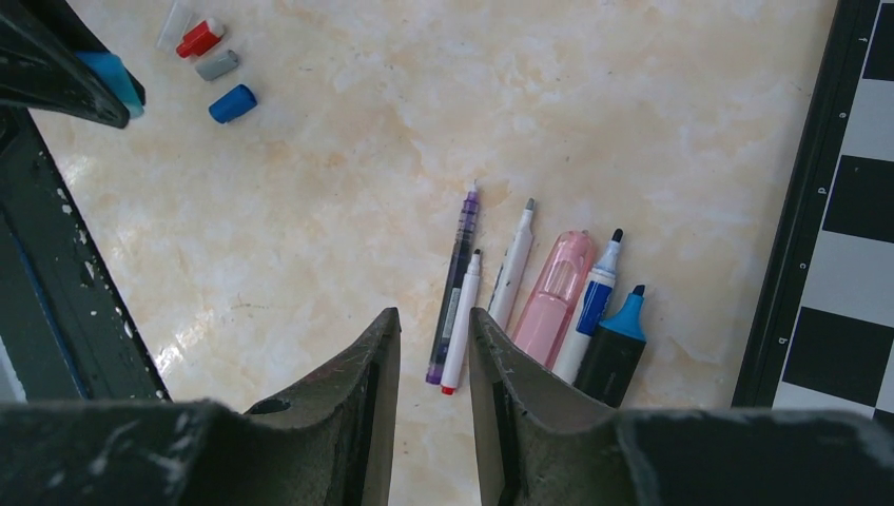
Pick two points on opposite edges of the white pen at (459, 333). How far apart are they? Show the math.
Real size ≈ 8.5 cm
Opposite edges: (447, 393), (478, 250)
Size in pixels = √((478 - 447)² + (393 - 250)²) = 146 px
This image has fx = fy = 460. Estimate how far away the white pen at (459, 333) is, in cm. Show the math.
Depth = focal length × real size / size in pixels = 460 × 8.5 / 146 = 26.8 cm
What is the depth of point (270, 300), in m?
0.315
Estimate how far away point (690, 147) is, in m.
0.243
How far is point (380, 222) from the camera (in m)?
0.294
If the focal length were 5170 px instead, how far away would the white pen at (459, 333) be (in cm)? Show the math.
Depth = focal length × real size / size in pixels = 5170 × 8.5 / 146 = 301.0 cm
